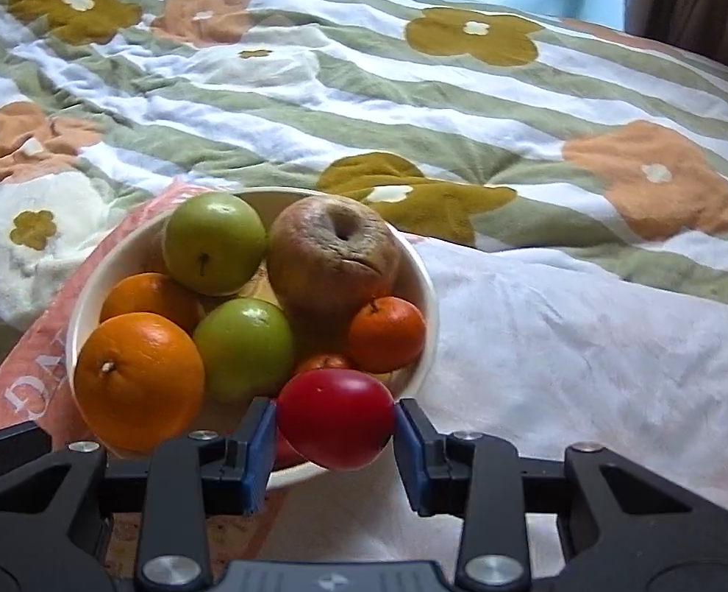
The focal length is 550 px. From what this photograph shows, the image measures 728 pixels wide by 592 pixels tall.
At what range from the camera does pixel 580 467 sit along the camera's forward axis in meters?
0.086

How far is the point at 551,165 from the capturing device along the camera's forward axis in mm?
731

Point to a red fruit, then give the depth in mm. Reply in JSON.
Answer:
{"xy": [335, 418], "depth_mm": 133}

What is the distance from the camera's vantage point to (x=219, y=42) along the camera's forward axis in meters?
1.019

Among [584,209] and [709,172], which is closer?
[584,209]

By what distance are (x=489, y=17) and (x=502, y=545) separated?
1.145m

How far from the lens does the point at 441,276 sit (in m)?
0.345

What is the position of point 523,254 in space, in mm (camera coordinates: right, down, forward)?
(186, -48, 617)

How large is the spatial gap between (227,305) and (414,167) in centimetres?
52.6

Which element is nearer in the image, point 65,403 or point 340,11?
point 65,403

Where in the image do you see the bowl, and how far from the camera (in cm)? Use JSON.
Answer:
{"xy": [423, 337], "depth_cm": 26.4}

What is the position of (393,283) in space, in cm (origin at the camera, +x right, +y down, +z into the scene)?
(1.5, -0.7, 28.8)

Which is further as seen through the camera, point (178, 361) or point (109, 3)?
point (109, 3)

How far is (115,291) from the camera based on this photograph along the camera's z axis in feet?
0.883

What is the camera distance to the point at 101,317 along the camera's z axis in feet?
0.872

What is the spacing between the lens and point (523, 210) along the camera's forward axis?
0.642 m

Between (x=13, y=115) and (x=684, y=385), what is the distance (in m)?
1.032

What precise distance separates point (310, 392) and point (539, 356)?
7.96 inches

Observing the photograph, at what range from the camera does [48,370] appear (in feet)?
0.941
